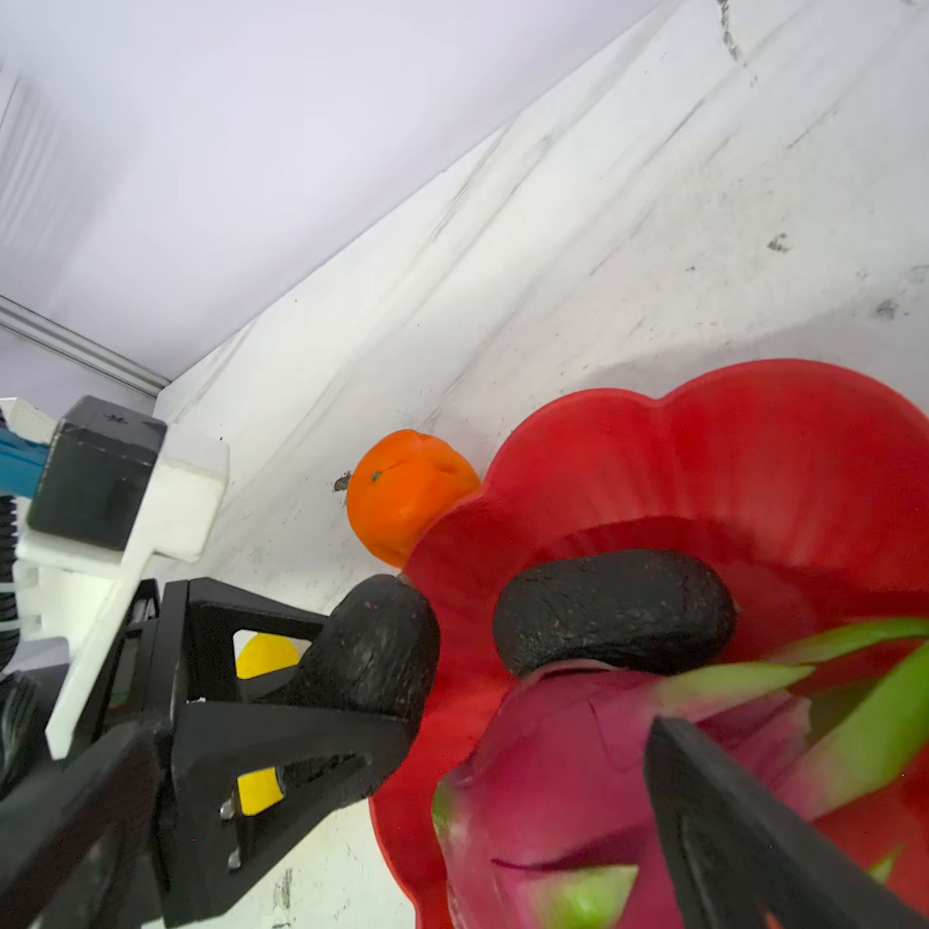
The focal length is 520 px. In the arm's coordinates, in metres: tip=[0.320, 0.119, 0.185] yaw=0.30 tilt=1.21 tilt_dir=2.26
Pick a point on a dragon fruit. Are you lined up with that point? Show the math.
Dragon fruit: pixel (544, 821)
Going straight down, the gripper lands at: (607, 770)
Offset right in the image ≈ -0.018 m
Offset up in the image ≈ -0.011 m
Image right, in the arm's axes = (cos(yaw), sin(yaw)) = (cos(0.30), sin(0.30)) = (0.955, 0.296)
Image up, in the arm's axes = (-sin(yaw), cos(yaw)) = (-0.296, 0.955)
Move = offset right × image right + offset up × image up = -0.018 × (0.955, 0.296) + (-0.011) × (-0.296, 0.955) = (-0.014, -0.016) m
Goal = tip + move = (0.320, 0.119) + (-0.014, -0.016) = (0.306, 0.103) m
Distance to move = √((-0.014)² + (-0.016)²) = 0.021 m
Lined up (within 0.02 m)? 0.021 ≥ 0.02, so no
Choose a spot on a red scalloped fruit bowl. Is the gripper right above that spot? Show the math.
Red scalloped fruit bowl: pixel (782, 472)
Going straight down, the gripper lands at: (607, 770)
Offset right in the image ≈ 0.064 m
Offset up in the image ≈ 0.087 m
Image right, in the arm's axes = (cos(yaw), sin(yaw)) = (cos(0.30), sin(0.30)) = (0.955, 0.296)
Image up, in the arm's axes = (-sin(yaw), cos(yaw)) = (-0.296, 0.955)
Move = offset right × image right + offset up × image up = 0.064 × (0.955, 0.296) + 0.087 × (-0.296, 0.955) = (0.035, 0.102) m
Goal = tip + move = (0.320, 0.119) + (0.035, 0.102) = (0.355, 0.221) m
Distance to move = √(0.035² + 0.102²) = 0.108 m
Lined up (within 0.02 m)? 0.108 ≥ 0.02, so no
